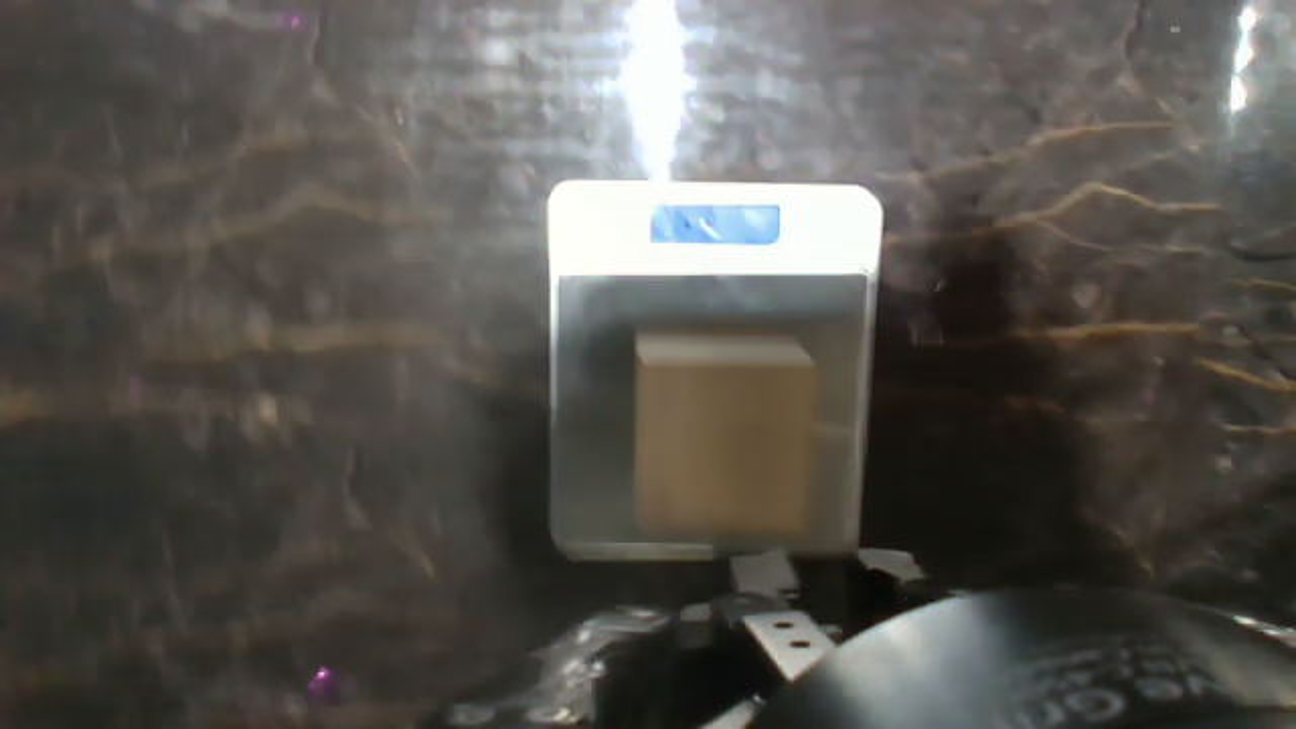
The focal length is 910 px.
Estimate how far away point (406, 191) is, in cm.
29.9
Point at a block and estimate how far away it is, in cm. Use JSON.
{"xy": [725, 385], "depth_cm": 24.6}
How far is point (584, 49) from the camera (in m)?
0.29
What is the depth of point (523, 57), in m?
0.29
